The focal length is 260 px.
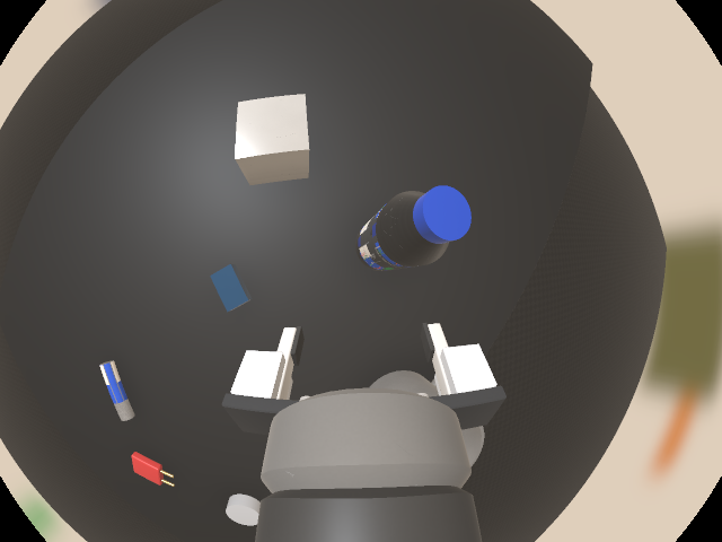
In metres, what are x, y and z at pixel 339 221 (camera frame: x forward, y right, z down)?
(0.250, -0.022, -0.048)

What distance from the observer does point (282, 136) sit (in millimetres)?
183

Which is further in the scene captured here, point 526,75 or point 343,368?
point 526,75

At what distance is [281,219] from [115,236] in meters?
0.207

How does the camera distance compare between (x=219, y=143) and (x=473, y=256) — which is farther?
(x=473, y=256)

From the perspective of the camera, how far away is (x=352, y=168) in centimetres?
25.5

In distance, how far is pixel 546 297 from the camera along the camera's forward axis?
1.431 m

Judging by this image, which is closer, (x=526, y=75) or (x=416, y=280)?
(x=416, y=280)

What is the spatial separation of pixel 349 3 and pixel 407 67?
7.34 inches

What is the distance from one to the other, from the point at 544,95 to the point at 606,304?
2.429m

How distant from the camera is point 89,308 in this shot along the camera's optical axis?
185 millimetres

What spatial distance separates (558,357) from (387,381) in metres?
1.971

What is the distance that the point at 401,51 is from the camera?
0.911ft

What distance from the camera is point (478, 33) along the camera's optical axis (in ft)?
1.048

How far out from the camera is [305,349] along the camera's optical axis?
0.239 m

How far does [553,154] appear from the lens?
32.8 centimetres

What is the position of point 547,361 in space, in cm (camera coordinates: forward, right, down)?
(142.7, 133.2, 64.8)
